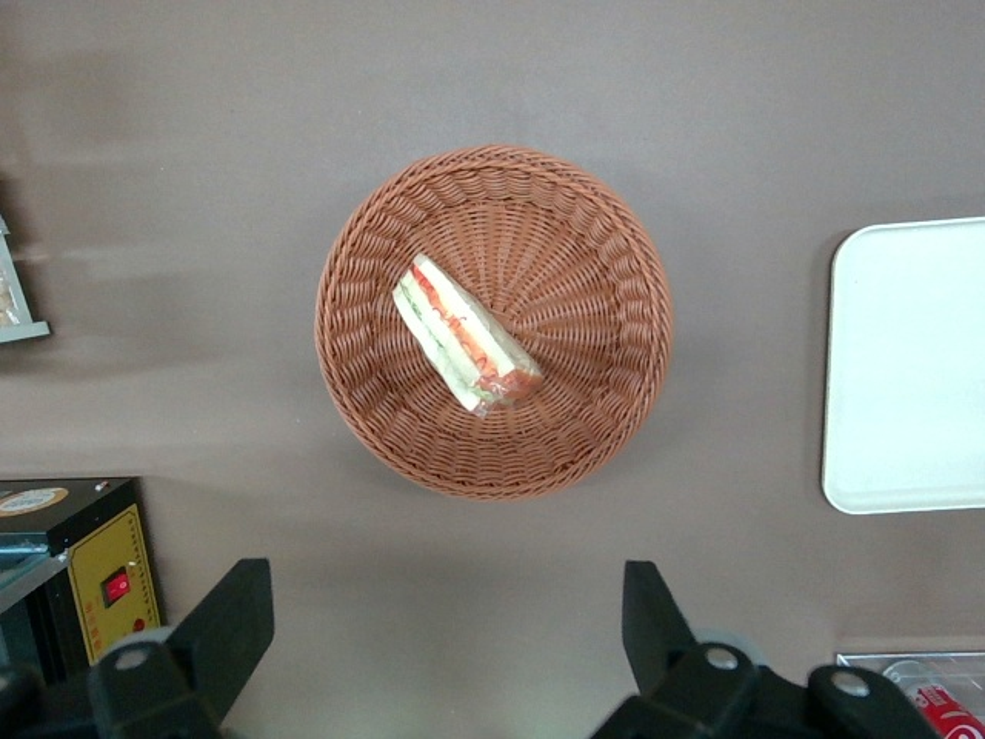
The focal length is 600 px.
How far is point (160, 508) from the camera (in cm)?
60.2
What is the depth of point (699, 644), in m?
0.110
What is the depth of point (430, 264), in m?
0.488
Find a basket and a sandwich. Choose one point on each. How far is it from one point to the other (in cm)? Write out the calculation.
Basket: pixel (360, 245), depth ~ 48.6 cm
Sandwich: pixel (464, 336), depth ~ 44.6 cm
Offset across the image ~ 11.6 cm
Depth offset = 48.6 - 44.6 = 4.0 cm
Straight-line distance = sqrt(offset across the image**2 + depth offset**2) = sqrt(11.6**2 + 4.0**2) = 12.3 cm
